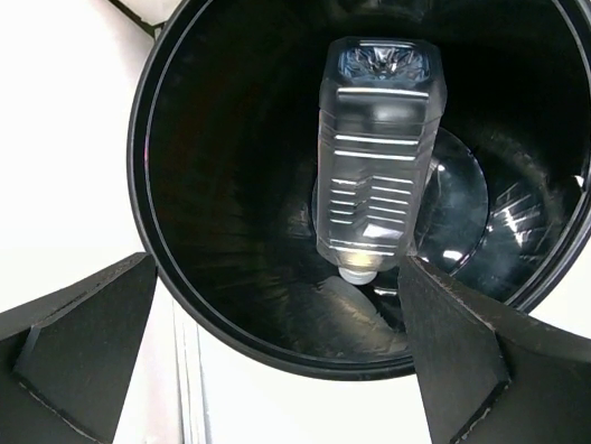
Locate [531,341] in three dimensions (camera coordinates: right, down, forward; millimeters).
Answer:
(40, 20, 75)

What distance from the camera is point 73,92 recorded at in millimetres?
472

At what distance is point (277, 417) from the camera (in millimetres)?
482

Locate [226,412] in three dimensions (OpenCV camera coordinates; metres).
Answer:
(-0.079, 0.217, 0.504)

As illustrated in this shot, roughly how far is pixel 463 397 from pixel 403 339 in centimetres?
13.0

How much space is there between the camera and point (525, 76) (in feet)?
0.82

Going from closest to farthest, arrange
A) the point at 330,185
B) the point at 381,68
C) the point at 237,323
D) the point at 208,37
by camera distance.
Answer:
the point at 237,323 < the point at 208,37 < the point at 381,68 < the point at 330,185

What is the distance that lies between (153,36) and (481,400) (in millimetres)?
661

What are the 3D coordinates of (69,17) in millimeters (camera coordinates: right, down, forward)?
(-253, -229, 482)

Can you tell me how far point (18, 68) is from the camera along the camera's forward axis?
409 mm

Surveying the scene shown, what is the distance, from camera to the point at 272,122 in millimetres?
345

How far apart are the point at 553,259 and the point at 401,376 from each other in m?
0.08

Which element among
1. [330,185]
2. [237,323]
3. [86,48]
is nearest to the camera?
[237,323]

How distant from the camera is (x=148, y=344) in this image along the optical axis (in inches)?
20.88

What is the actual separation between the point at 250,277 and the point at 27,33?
351mm

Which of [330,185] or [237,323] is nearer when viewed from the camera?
[237,323]

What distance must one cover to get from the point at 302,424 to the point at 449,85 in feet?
1.20

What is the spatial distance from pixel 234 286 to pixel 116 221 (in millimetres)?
304

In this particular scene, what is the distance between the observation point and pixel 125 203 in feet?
1.74

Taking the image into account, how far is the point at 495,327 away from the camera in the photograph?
84 mm

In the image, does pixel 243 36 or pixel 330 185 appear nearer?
pixel 243 36

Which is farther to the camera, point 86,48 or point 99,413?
point 86,48

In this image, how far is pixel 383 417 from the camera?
445mm
